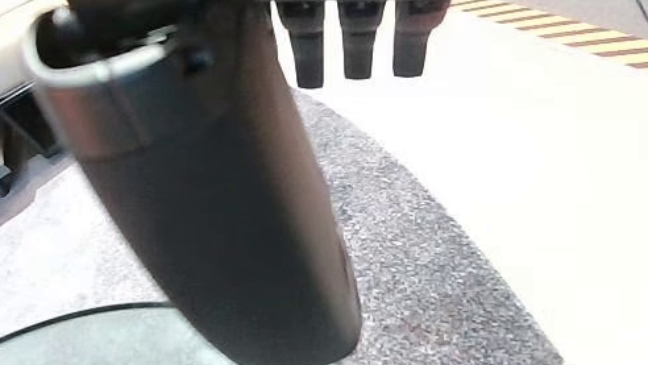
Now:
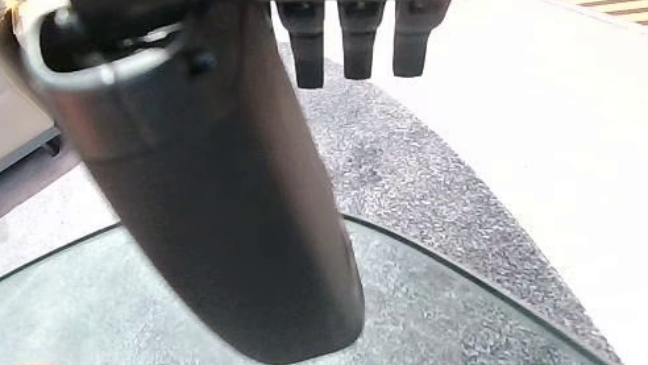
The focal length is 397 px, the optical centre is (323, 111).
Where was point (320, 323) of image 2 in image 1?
on the gripper
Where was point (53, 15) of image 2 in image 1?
on the gripper
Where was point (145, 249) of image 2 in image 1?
on the gripper
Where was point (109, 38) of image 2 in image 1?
on the gripper
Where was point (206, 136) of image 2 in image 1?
on the gripper
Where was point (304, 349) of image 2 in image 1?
on the gripper
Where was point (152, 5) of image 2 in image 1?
on the gripper
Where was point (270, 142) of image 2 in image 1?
on the gripper
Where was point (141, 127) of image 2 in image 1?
on the gripper
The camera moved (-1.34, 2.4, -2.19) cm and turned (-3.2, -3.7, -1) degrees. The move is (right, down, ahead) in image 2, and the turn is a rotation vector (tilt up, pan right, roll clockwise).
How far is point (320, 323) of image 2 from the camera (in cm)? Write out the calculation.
In image 1: it moves with the camera, so can't triangulate
Estimated depth ≈ 7.7 cm
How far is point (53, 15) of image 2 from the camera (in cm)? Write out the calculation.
In image 1: it moves with the camera, so can't triangulate
Estimated depth ≈ 5.2 cm
